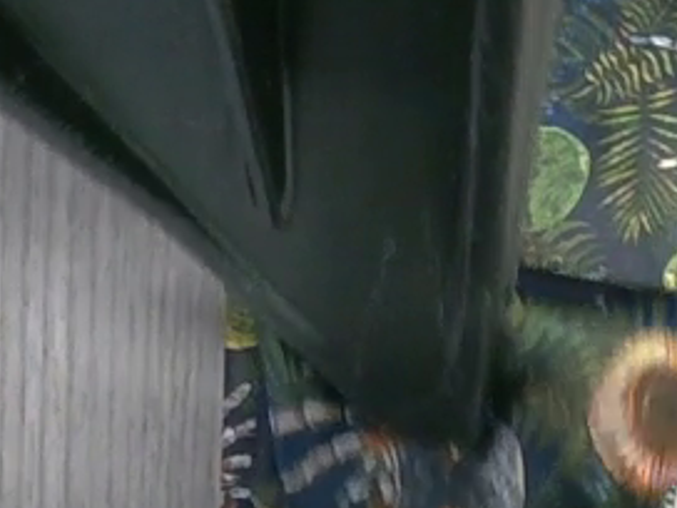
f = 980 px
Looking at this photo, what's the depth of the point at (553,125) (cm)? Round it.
Close to 12 centimetres.
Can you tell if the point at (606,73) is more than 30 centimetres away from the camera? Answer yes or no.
No.
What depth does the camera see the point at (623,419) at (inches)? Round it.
Somewhere near 4 inches.
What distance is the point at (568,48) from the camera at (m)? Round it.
It's about 0.12 metres away.
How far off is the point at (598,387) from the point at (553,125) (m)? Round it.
~0.03 metres
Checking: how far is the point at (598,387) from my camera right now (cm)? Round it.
Close to 11 centimetres.
